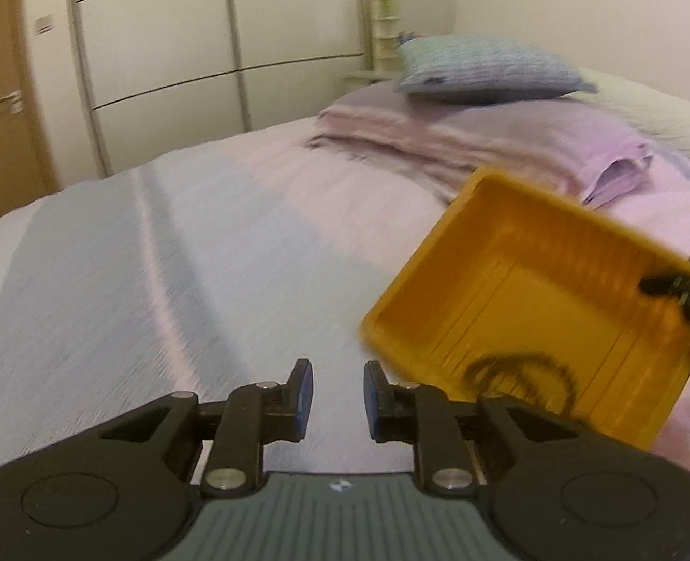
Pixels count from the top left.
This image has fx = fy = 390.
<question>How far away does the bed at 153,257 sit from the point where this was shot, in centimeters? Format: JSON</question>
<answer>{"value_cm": 54.9}</answer>
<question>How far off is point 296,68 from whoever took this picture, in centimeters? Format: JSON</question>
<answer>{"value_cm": 206.7}</answer>
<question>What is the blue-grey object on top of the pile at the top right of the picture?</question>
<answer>It is a pillow or cushion.</answer>
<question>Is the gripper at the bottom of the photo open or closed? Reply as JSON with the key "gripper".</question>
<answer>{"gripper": "open"}</answer>
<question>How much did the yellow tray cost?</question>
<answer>I can't tell the tray's price from a photo.</answer>
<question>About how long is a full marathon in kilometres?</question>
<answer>About 42 kilometres</answer>
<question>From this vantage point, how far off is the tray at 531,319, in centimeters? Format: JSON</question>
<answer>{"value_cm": 33.6}</answer>
